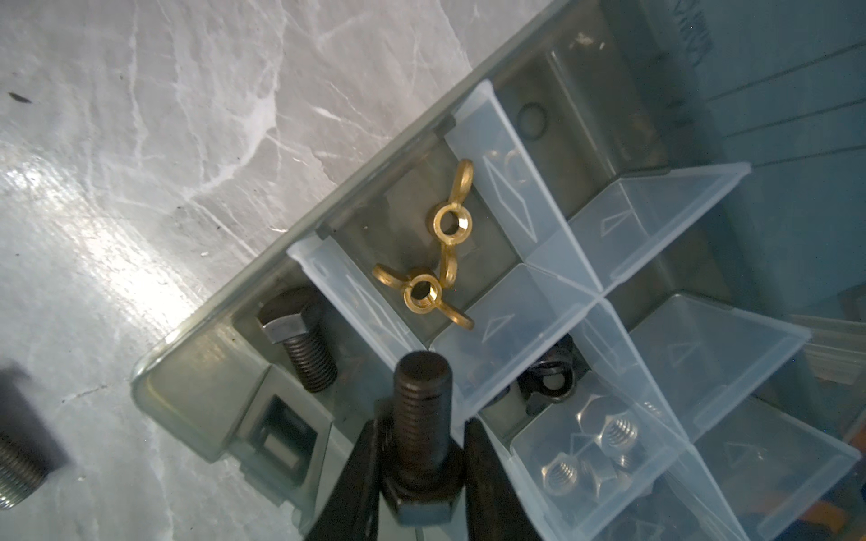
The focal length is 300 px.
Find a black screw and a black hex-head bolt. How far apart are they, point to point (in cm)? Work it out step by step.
Black screw: at (422, 374), depth ≈ 7.4 cm
Black hex-head bolt: at (290, 316), depth ≈ 11.2 cm
Gap across the image ≈ 4.9 cm
Depth gap = 11.2 − 7.4 = 3.8 cm
Total distance = √(gap across the image² + depth gap²) = √(4.9² + 3.8²) = 6.2 cm
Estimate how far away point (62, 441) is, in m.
0.135
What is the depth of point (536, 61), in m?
0.136
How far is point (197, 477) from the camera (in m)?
0.148
